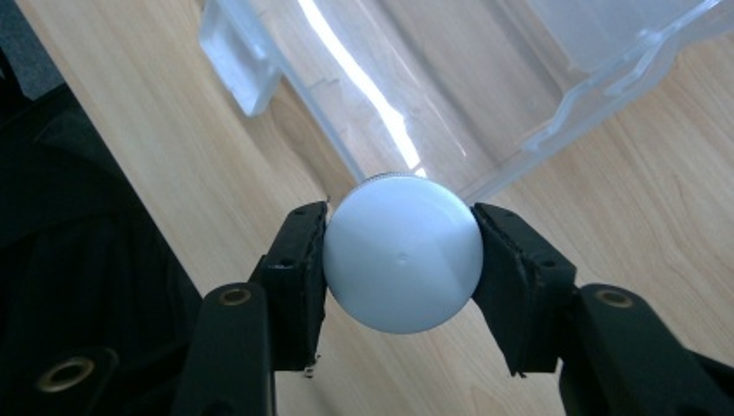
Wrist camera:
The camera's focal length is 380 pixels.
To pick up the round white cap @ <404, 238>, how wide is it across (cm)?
3.7cm.
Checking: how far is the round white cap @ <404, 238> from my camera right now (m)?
0.086m.
